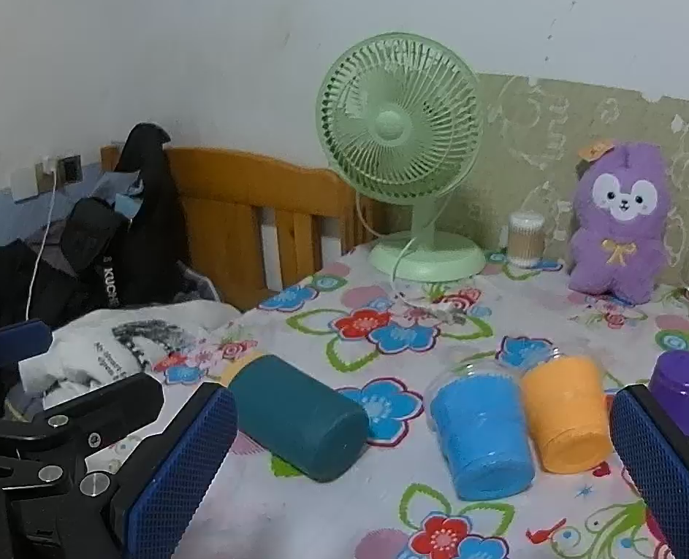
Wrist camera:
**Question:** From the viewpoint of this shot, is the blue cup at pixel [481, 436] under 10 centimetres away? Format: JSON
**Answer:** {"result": false}

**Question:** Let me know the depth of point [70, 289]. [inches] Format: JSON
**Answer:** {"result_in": 34.3}

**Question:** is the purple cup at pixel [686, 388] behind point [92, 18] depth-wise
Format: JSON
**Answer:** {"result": false}

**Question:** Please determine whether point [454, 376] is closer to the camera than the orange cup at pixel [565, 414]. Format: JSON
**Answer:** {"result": false}

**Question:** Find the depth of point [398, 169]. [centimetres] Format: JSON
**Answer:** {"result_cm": 53.8}

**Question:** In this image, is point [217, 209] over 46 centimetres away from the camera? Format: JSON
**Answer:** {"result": true}

